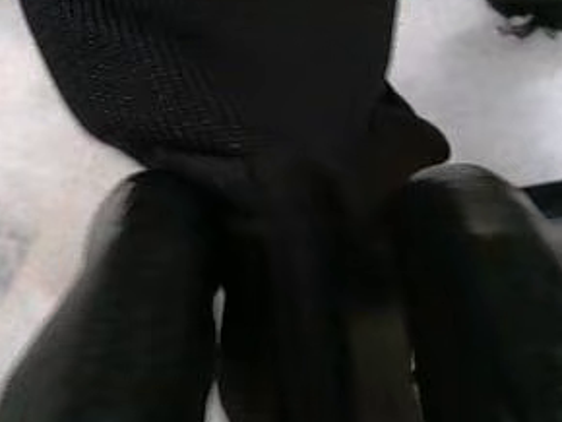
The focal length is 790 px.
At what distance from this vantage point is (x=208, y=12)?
3.65 inches

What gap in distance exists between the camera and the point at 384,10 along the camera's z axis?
11.9cm

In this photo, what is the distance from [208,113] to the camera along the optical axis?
87 millimetres

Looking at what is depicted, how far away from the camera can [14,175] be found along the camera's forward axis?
84.1 cm

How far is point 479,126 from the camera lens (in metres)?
0.762

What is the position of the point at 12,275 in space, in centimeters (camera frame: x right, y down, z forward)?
(-28.8, 6.9, 83.9)

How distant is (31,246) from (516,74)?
0.528m

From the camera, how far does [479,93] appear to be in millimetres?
762

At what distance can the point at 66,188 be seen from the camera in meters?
0.833

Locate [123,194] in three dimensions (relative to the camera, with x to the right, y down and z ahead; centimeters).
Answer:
(-1.6, -0.2, 7.8)

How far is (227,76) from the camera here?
0.295 ft

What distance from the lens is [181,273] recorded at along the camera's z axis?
0.226 ft

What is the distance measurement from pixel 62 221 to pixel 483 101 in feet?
1.475

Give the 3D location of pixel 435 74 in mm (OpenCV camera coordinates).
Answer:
(151, -135, 772)
